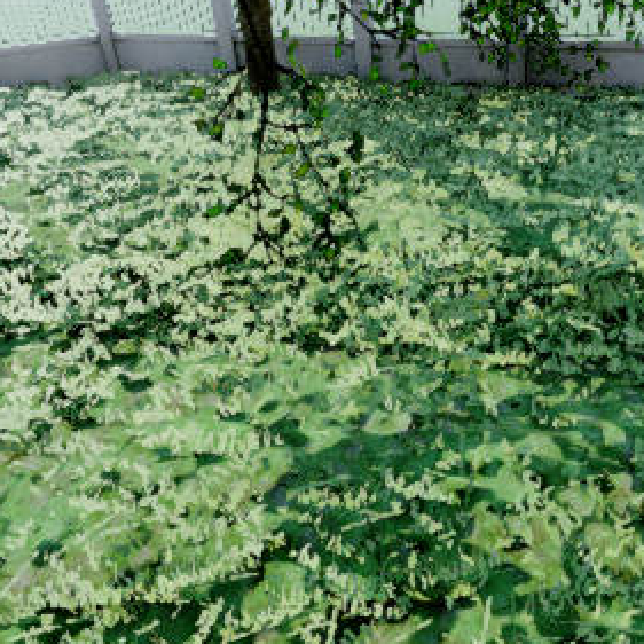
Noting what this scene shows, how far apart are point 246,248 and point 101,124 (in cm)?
826

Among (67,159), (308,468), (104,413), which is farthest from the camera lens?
(67,159)

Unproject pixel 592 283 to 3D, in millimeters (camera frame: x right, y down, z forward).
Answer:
(3351, -464, 8895)

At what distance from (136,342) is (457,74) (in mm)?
12661

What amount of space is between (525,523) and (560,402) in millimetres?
1786

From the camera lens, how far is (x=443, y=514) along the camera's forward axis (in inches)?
229

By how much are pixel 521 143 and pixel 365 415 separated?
8.54 meters

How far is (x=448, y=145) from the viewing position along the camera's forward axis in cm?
1440

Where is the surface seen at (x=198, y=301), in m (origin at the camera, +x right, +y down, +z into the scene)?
(-1.49, -0.19, 9.61)

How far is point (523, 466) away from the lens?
6289 mm

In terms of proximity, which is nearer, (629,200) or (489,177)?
(629,200)

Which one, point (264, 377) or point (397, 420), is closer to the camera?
point (397, 420)

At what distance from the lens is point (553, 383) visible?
735 centimetres

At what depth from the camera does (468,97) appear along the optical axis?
1713 cm

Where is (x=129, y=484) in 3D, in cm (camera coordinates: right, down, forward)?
(-173, 152, 681)

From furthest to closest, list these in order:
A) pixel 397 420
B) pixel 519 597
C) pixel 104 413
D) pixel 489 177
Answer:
pixel 489 177
pixel 104 413
pixel 397 420
pixel 519 597

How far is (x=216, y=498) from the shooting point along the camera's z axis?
650cm

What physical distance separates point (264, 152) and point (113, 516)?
969 cm

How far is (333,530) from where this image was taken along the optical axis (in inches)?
235

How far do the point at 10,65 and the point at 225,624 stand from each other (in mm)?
20067

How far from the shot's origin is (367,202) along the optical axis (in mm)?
12147

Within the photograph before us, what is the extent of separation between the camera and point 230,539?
6.04 m

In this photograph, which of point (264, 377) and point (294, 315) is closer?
point (264, 377)
